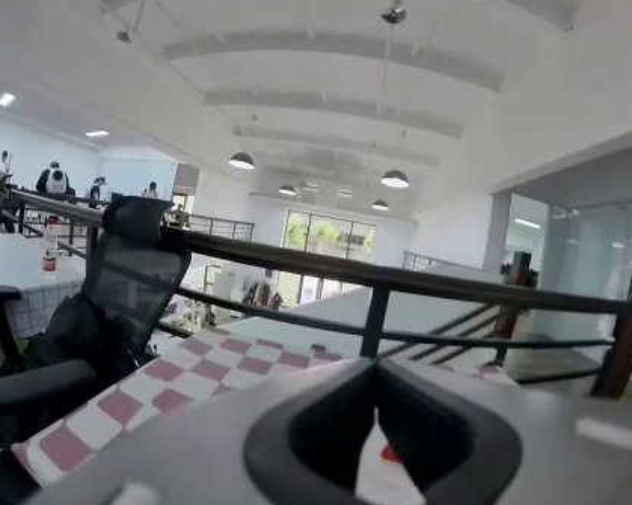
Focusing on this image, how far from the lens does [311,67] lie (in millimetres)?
2928

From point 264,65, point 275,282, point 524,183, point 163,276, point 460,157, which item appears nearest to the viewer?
point 163,276

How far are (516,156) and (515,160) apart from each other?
0.191 feet

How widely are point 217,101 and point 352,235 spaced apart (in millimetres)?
4051

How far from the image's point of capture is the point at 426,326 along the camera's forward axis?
6.693 ft

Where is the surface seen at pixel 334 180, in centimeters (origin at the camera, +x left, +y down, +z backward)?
(-40.8, -178.5, -546.9)

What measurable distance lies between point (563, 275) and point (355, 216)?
14.876 ft

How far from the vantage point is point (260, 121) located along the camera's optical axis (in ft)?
15.21

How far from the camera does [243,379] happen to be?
0.50 meters

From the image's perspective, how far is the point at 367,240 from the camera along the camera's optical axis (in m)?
5.30

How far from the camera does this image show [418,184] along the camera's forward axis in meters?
4.92

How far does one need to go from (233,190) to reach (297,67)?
11.038 feet

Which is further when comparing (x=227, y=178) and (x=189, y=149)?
(x=227, y=178)

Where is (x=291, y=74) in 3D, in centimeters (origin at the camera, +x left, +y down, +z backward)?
(51.6, -286.5, -320.1)

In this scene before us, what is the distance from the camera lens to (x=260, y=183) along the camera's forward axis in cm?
574.3

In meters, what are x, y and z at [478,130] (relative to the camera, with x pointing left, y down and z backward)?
(-2.551, -2.032, -2.806)

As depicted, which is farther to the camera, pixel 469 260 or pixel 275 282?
pixel 275 282

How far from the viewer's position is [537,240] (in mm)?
2964

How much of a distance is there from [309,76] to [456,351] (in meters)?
4.41

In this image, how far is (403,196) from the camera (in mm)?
5065

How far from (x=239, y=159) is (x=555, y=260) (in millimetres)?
5955

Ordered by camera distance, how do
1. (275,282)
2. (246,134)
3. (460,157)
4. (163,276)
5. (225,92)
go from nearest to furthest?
(163,276) < (460,157) < (225,92) < (246,134) < (275,282)

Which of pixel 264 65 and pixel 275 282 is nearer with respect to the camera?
pixel 264 65
